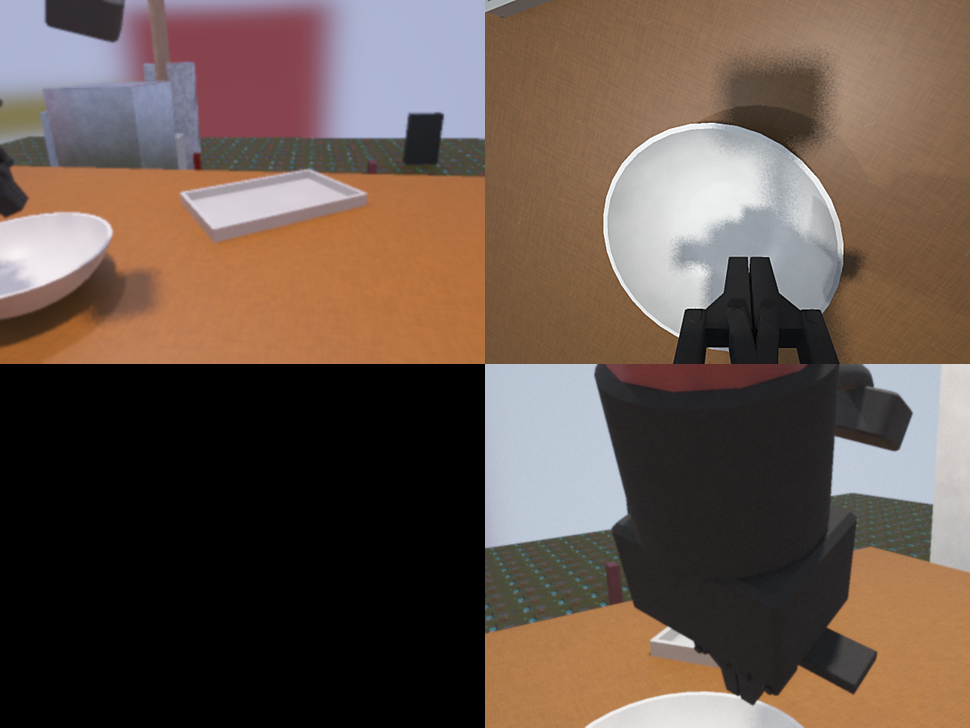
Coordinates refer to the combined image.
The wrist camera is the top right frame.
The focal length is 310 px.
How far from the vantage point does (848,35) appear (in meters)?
0.183

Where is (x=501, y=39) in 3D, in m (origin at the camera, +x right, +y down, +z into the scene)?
(-0.173, -0.109, 0.239)

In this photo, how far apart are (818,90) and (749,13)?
6.3cm

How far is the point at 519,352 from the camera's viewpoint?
333 millimetres

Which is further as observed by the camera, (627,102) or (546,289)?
(546,289)

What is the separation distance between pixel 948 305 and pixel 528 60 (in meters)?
0.349

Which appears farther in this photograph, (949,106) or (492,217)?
(492,217)

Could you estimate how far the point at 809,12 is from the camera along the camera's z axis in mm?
185

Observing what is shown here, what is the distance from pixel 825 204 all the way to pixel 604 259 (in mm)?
196

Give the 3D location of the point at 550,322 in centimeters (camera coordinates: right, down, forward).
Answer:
(-17.5, 13.9, 30.9)

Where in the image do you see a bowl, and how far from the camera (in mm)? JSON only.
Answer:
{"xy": [716, 217], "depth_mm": 230}

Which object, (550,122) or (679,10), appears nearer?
(679,10)

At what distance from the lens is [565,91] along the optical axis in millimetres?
238

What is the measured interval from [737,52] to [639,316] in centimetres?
23.4

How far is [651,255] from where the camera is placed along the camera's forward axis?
0.769ft

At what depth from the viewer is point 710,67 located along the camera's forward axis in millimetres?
207

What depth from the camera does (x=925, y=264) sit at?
207mm

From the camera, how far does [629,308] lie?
0.279m
